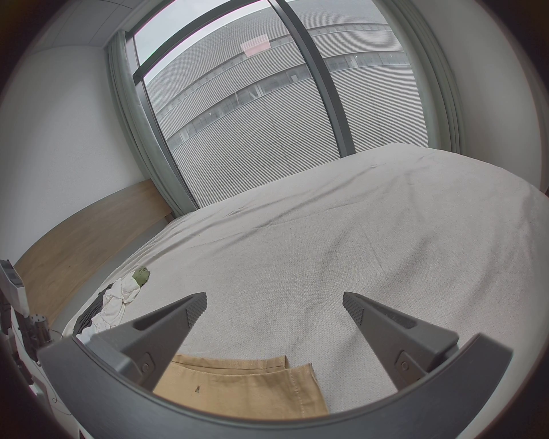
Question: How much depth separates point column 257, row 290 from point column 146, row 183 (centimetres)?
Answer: How much farther point column 146, row 183 is than point column 257, row 290 from the camera: 84.4cm.

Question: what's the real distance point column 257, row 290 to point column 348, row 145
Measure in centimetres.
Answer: The actual distance between point column 257, row 290 and point column 348, row 145 is close to 101.6cm.

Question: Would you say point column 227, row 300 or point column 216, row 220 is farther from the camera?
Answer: Of point column 227, row 300 and point column 216, row 220, the one with the larger depth is point column 216, row 220.

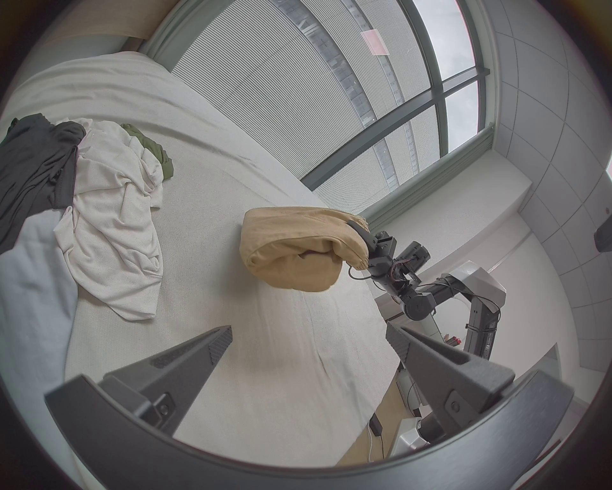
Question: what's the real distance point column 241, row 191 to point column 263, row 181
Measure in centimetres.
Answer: The actual distance between point column 241, row 191 and point column 263, row 181 is close to 19.9cm.

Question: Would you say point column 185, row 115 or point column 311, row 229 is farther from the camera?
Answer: Of point column 185, row 115 and point column 311, row 229, the one with the larger depth is point column 185, row 115.

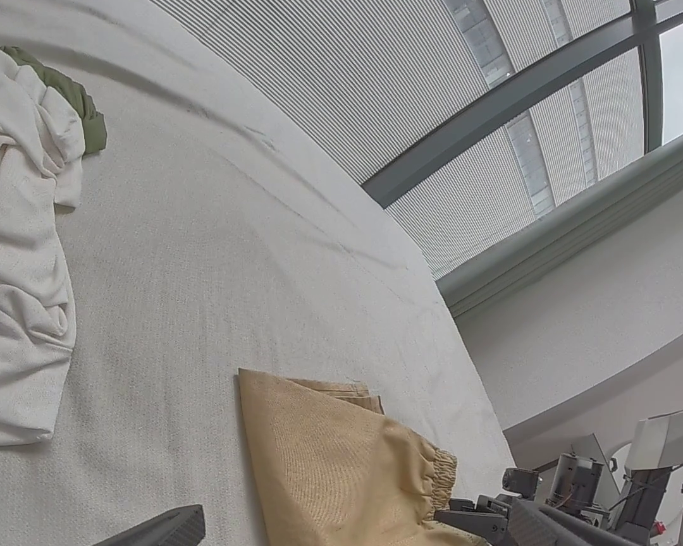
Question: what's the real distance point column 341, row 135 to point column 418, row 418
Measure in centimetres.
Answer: The actual distance between point column 341, row 135 and point column 418, row 418 is close to 116.3cm.

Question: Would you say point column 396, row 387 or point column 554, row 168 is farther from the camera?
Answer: Of point column 396, row 387 and point column 554, row 168, the one with the larger depth is point column 554, row 168.

